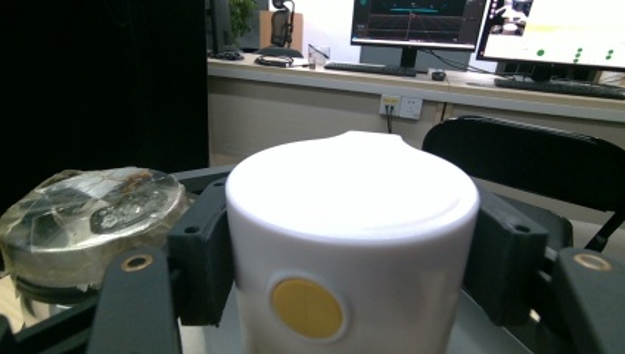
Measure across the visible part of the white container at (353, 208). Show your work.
Real size ~ 5.3 cm
Edge pixels: (233, 242), (469, 242)
Apparent size = 469 - 233 = 236 px
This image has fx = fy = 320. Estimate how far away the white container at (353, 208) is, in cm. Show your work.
Distance = focal length * real size / apparent size = 320 * 5.3 / 236 = 7.2 cm
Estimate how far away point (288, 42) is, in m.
2.746
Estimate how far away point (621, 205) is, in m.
0.650
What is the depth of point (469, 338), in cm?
22.3
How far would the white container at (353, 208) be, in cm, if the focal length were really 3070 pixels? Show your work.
Distance = focal length * real size / apparent size = 3070 * 5.3 / 236 = 68.9 cm
